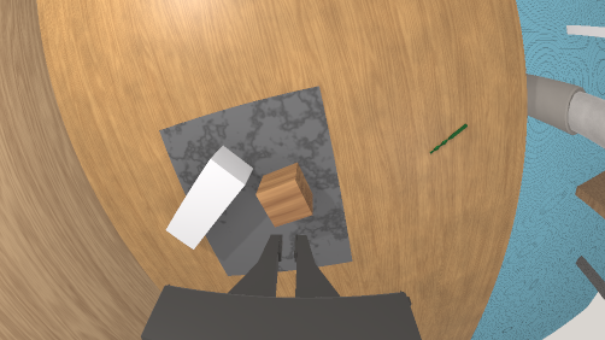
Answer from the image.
the block located at (209,197) forward offset from the jaw tips along the gripper's pointing direction ... 0.12 meters
the drill bit located at (450,138) forward offset from the jaw tips along the gripper's pointing direction ... 0.15 meters
the block located at (286,195) forward offset from the jaw tips along the gripper's pointing direction ... 0.11 meters
the spot at (180,104) forward offset from the jaw tips along the gripper's pointing direction ... 0.17 meters
the spot at (88,129) forward offset from the jaw tips along the gripper's pointing direction ... 0.17 meters
the spot at (248,58) forward offset from the jaw tips along the gripper's pointing direction ... 0.17 meters
the block located at (209,197) left or right of hand ... left
